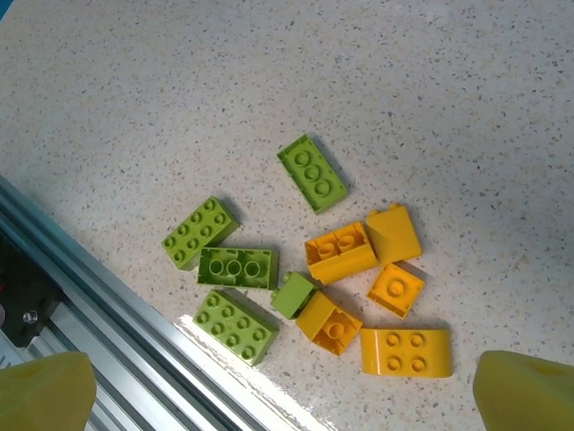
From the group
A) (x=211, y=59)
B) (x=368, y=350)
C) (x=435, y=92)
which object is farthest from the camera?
(x=211, y=59)

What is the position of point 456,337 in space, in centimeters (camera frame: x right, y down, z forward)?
(12.1, 8.7, 27.9)

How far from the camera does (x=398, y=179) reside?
1.037ft

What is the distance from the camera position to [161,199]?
1.239ft

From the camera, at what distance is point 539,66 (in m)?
0.304

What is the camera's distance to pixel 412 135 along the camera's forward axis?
12.63 inches

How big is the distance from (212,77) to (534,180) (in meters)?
0.296

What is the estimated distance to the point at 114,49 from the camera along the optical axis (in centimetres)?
43.9

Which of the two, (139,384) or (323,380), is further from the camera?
(139,384)

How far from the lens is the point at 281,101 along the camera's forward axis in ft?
1.188

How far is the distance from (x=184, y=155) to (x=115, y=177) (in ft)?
0.269

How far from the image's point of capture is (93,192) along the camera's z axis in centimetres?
40.4

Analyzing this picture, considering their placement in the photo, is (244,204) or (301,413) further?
(244,204)

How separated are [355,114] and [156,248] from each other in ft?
0.714

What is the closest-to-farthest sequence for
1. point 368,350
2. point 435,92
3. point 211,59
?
point 368,350, point 435,92, point 211,59

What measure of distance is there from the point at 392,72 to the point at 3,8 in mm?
534

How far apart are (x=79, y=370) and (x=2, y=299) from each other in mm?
401

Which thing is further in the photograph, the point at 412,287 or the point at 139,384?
the point at 139,384

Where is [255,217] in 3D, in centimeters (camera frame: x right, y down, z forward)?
(-2.7, 0.1, 34.5)

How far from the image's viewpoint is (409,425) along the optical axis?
0.275 meters

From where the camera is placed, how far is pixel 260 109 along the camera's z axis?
36.7 cm

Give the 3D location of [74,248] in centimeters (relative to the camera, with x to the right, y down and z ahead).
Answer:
(-22.1, 3.4, 39.9)

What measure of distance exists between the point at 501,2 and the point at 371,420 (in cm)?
34.4
